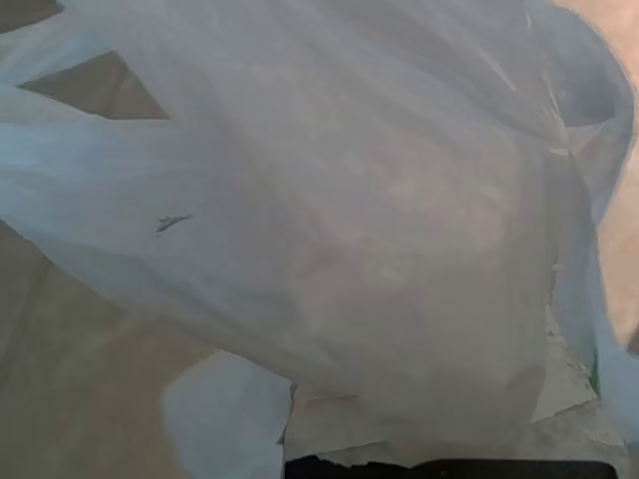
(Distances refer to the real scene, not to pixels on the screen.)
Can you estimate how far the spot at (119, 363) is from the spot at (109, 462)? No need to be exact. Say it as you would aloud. thirteen centimetres
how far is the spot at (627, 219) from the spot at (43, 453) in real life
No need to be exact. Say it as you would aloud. eighty-four centimetres
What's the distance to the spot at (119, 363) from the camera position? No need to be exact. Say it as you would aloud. eighty-four centimetres
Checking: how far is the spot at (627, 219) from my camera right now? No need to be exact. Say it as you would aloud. eighty-nine centimetres
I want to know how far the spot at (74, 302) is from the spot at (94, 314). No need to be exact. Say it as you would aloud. four centimetres
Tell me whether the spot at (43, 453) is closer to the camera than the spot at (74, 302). yes
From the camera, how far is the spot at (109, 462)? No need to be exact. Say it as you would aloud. seventy-six centimetres
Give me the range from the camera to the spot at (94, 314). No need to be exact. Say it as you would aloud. eighty-nine centimetres
